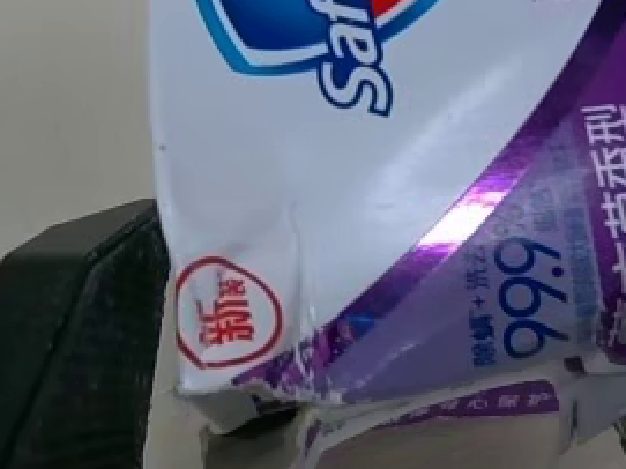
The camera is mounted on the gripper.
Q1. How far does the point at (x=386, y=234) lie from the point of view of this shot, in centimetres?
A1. About 7.9 cm

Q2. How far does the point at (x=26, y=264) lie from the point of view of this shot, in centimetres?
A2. About 8.0 cm

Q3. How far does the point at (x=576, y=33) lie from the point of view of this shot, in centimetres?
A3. About 8.6 cm

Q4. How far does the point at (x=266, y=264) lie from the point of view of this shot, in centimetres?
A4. About 7.6 cm

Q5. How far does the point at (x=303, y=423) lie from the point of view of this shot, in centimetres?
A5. About 8.1 cm

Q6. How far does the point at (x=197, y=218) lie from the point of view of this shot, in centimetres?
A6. About 7.8 cm

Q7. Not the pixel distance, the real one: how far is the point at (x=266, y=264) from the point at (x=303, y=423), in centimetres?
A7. About 1.5 cm

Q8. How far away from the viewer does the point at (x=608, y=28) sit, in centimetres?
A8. About 8.6 cm

